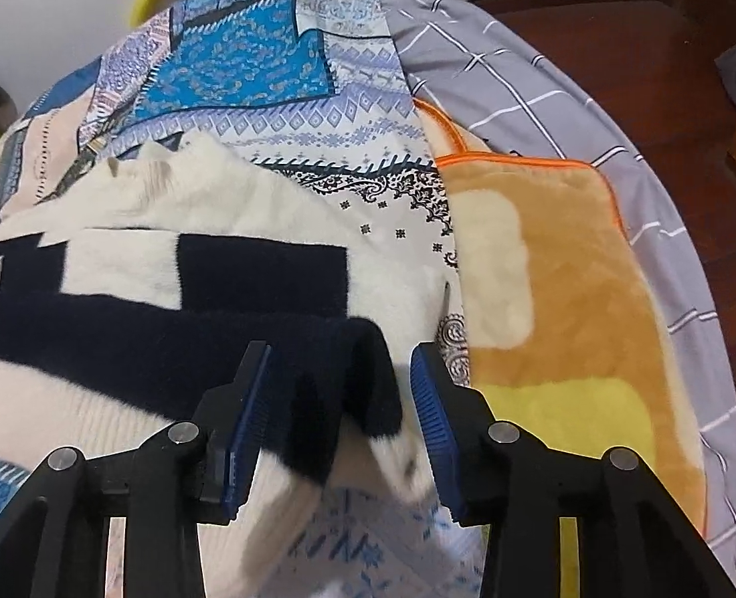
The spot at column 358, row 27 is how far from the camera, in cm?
42.3

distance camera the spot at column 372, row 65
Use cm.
37.9

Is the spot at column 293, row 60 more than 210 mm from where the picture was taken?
yes

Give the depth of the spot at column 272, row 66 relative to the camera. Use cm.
41.2

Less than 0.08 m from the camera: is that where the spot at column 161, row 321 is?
no

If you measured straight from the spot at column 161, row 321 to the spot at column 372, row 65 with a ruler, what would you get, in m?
0.339

